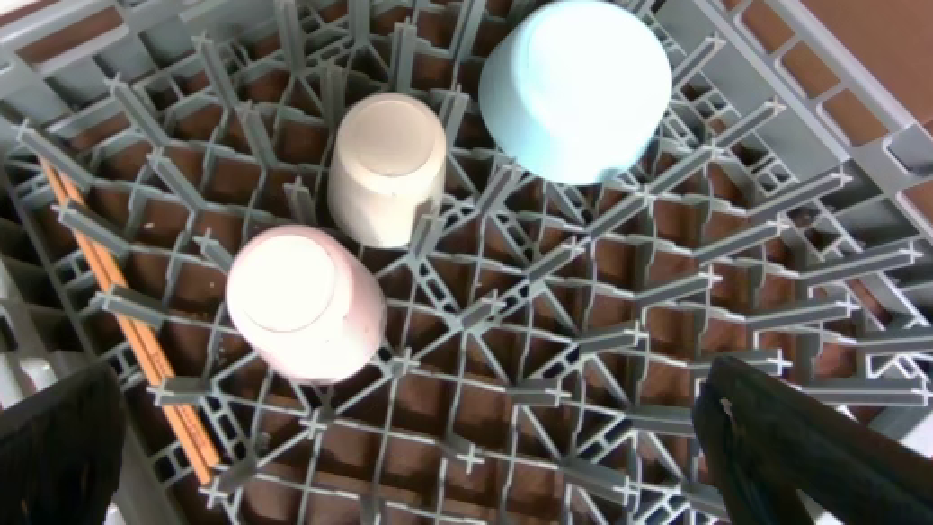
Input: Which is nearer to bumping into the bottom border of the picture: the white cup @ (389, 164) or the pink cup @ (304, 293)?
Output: the pink cup
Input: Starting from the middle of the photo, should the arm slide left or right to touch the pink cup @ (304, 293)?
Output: left
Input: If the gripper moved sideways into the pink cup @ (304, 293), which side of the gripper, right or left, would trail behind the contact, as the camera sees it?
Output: right
